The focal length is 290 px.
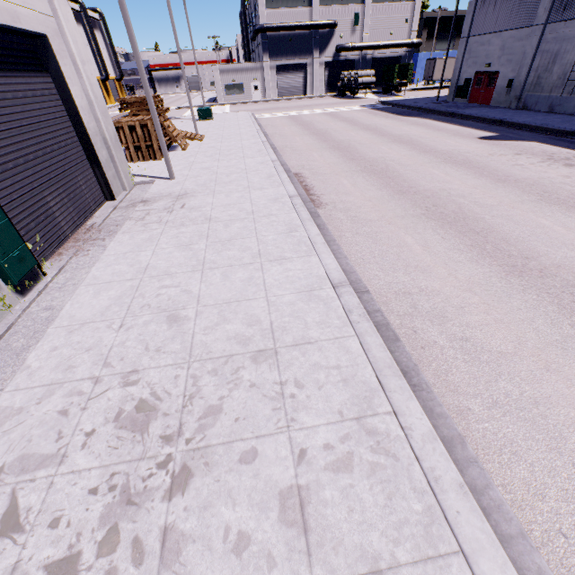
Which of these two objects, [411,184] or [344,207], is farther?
[411,184]

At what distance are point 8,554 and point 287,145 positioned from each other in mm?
18544

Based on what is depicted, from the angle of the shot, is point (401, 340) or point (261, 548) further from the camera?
point (401, 340)

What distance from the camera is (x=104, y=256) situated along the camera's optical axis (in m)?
6.87

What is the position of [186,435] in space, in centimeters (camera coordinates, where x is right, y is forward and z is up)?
(-116, 329, -169)

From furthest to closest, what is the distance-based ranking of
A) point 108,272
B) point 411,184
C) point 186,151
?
1. point 186,151
2. point 411,184
3. point 108,272

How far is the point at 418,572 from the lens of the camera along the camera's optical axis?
229 centimetres

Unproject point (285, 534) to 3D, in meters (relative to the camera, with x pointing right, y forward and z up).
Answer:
(-0.02, 2.54, -2.17)

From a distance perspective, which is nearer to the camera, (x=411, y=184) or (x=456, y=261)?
(x=456, y=261)

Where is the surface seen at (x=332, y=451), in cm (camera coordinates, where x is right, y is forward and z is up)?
(48, 306, -175)

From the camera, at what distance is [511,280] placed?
18.5 ft

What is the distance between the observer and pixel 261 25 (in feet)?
138

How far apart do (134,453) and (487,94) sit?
113 ft

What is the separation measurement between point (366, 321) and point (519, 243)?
5.01 meters

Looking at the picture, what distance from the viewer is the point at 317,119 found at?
2578cm

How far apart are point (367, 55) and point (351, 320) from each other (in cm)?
5809

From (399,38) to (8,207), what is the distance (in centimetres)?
6039

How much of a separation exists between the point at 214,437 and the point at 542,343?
193 inches

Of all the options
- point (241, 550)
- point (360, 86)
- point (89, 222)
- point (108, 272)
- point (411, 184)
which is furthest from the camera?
point (360, 86)

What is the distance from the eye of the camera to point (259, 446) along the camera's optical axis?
314 centimetres

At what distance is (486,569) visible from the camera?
7.45 ft

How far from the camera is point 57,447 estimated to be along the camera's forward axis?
3266mm

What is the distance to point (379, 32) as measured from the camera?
149ft
